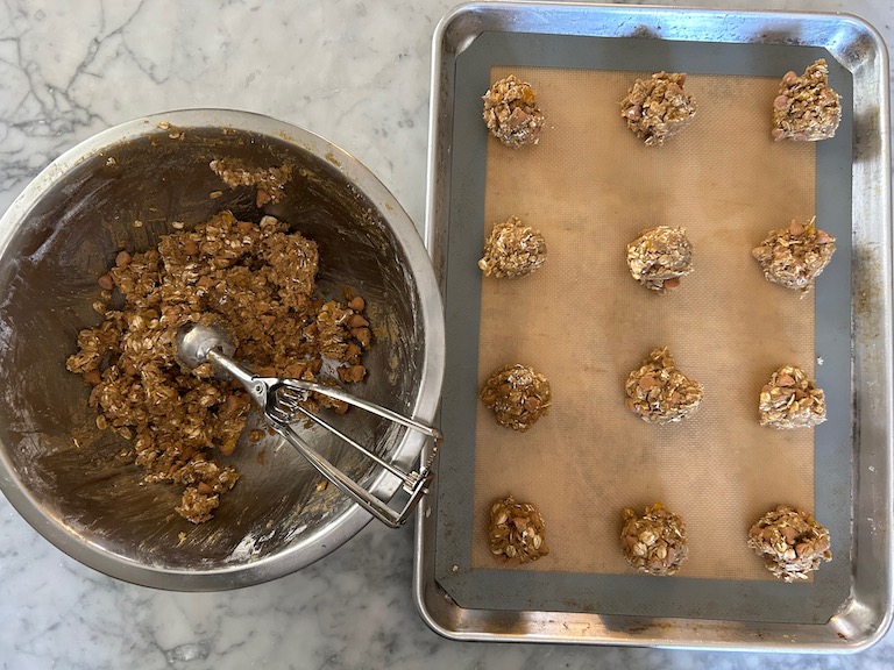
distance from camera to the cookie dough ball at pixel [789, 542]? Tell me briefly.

About 0.663 m from the camera.

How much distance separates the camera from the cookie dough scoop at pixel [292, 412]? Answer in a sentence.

I'd estimate 0.575 m.

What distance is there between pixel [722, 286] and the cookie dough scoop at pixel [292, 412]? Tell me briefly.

About 0.339 m, straight-line.

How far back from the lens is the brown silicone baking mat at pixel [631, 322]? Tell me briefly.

0.695 m from the camera.

